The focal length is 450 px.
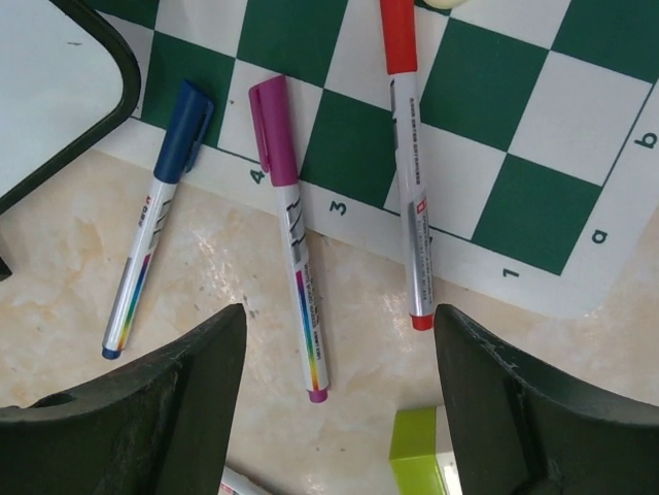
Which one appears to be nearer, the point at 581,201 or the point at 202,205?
the point at 581,201

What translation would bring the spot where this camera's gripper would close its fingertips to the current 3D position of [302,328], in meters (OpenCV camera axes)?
(-0.015, 0.013, 0.044)

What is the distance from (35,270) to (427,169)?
0.665 feet

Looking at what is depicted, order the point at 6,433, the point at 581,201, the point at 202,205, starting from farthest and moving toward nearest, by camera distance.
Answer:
the point at 202,205 → the point at 581,201 → the point at 6,433

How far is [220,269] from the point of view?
0.207m

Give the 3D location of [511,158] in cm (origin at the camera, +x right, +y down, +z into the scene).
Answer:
(6.8, -3.3, 16.3)

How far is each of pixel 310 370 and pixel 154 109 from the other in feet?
0.428

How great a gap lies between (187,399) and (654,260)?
0.557 feet

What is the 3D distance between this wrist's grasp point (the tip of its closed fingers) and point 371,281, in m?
0.045

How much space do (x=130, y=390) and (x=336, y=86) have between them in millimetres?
134

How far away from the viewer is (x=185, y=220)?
0.204 meters

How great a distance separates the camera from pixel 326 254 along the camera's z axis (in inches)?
7.58

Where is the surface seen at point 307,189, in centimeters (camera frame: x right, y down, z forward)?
(-0.9, -2.4, 18.5)

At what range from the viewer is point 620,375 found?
0.176 m

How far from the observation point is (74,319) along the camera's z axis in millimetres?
236

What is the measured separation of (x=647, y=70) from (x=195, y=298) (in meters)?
0.204

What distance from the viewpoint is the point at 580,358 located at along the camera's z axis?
178mm

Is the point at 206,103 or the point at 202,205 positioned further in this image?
the point at 202,205

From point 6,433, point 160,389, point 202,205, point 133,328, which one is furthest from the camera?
point 133,328

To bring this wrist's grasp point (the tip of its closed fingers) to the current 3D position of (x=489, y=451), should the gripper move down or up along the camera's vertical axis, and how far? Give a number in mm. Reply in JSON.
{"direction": "down", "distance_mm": 19}

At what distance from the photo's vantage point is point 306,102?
6.91 inches

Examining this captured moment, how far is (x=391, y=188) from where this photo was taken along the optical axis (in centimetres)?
17.7

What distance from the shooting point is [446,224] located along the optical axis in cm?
17.5

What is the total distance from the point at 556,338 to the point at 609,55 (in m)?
0.109

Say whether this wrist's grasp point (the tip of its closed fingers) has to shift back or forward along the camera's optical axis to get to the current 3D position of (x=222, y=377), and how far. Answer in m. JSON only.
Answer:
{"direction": "back", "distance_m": 0.032}

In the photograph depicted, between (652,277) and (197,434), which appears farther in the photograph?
(652,277)

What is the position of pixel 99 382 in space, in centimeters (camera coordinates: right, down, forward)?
(-4.2, 2.5, 8.3)
